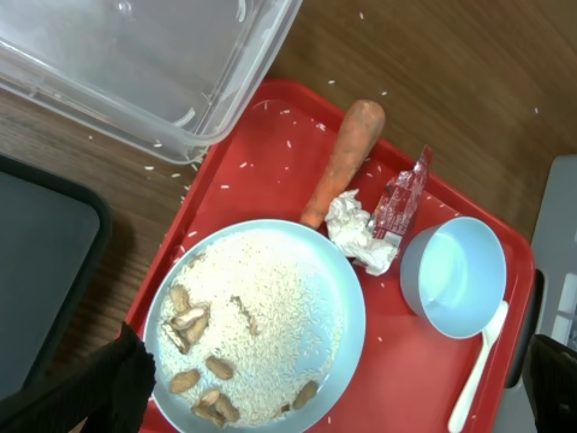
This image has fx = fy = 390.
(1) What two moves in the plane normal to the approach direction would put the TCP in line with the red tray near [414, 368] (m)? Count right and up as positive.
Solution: +0.079, -0.249
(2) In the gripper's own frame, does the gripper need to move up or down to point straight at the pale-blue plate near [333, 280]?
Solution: down
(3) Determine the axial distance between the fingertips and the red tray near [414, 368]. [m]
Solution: 0.226
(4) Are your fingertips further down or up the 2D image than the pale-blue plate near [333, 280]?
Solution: down
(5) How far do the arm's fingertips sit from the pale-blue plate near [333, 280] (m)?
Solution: 0.262
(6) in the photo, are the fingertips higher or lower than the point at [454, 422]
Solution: higher
